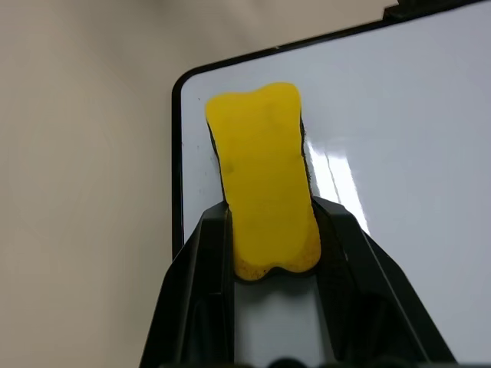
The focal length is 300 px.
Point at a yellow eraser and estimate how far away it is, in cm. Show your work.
Position in the image: (255, 126)
Opposite edges: (224, 189), (306, 174)
Apparent span = sqrt((306 - 224)^2 + (189 - 174)^2) = 83 px
Actual span: about 2.6 cm
Depth = focal length * actual span / apparent span = 300 * 2.6 / 83 = 9.4 cm
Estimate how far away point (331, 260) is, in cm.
7.7
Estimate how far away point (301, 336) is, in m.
0.089
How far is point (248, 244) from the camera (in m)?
0.086
